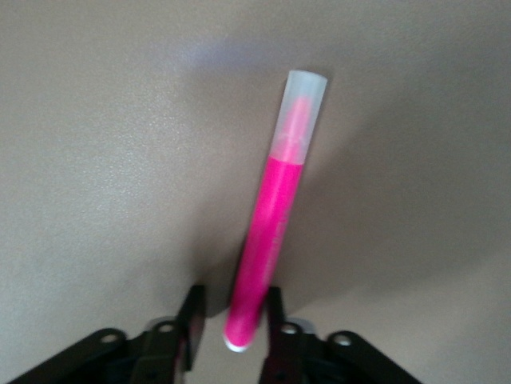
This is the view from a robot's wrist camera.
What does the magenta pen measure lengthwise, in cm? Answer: 13.6 cm
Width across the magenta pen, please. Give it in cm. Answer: 1.5 cm
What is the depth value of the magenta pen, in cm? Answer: 12.3 cm
